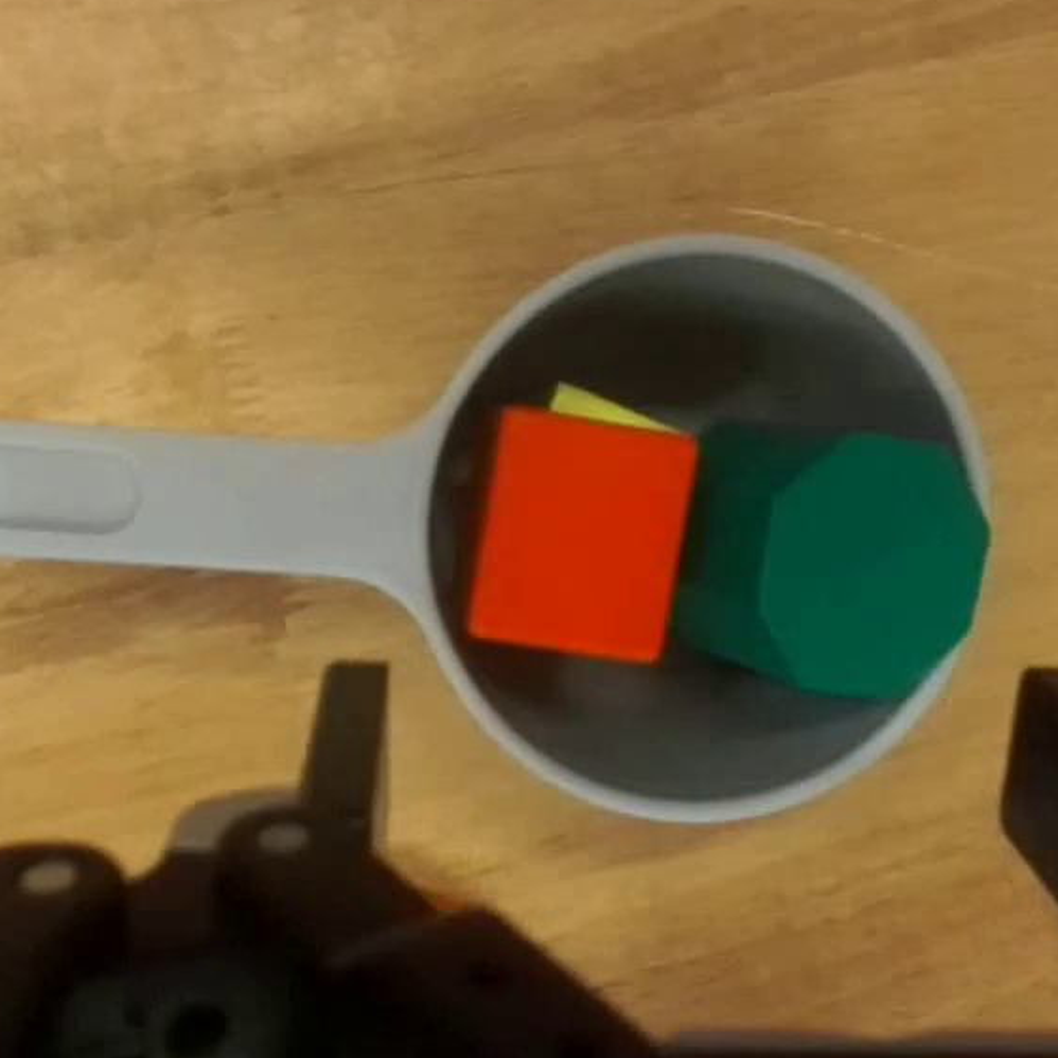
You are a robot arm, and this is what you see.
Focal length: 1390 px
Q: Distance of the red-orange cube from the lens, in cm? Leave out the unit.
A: 20.1
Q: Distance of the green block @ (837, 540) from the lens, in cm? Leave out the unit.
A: 18.8
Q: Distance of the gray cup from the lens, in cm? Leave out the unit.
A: 23.9
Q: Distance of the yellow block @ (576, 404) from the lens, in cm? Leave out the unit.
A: 20.7
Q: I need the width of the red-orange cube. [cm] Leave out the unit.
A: 2.9
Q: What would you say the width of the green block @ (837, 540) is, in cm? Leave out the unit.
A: 4.1
